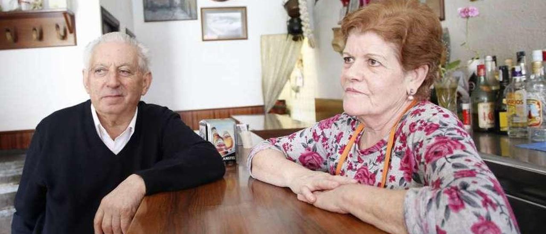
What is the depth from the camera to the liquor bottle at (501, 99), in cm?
200.6
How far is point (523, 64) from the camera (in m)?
1.818
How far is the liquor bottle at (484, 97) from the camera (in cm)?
207.6
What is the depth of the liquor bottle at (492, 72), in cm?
207.4
